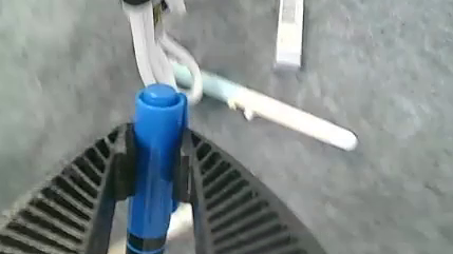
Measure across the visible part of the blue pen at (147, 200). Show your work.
Real size ≈ 1.2 cm
Edges: (130, 199), (172, 202)
Size in the image = sqrt((172 - 130)^2 + (202 - 199)^2) = 42 px
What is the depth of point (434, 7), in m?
0.326
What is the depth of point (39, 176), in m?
0.295
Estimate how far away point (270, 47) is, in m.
0.318
